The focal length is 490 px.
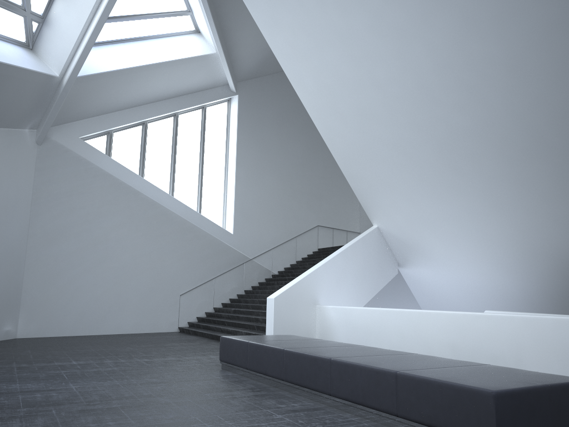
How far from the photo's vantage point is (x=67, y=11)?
1227 centimetres

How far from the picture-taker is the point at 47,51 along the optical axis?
13.0m

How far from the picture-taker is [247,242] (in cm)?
2013

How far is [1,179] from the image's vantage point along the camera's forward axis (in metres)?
12.9

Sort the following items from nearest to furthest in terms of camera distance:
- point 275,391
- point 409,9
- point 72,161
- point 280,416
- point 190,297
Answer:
point 280,416 → point 275,391 → point 409,9 → point 72,161 → point 190,297

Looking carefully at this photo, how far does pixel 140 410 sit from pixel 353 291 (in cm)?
1001

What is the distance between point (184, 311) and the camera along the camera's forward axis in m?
17.6

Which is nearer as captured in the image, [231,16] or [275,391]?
[275,391]

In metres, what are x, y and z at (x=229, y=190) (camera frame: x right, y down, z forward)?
(-2.23, -0.92, 20.12)

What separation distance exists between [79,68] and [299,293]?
823 cm

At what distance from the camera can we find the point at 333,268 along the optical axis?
1403 cm

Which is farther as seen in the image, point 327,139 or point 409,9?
point 327,139

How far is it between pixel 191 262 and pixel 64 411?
1268cm

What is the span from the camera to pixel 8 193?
13.2 metres

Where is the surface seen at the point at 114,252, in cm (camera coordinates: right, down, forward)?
(-550, 125, 1597)

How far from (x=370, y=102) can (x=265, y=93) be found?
1101 centimetres

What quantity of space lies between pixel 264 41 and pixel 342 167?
7.17 meters

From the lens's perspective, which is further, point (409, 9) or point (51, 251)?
point (51, 251)

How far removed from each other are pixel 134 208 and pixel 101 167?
1.72 m

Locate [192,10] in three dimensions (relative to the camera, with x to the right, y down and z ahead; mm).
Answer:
(-3026, -6683, 16215)

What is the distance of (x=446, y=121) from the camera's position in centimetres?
1011

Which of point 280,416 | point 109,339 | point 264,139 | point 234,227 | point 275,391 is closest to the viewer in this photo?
point 280,416

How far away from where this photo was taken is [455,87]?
9197 mm
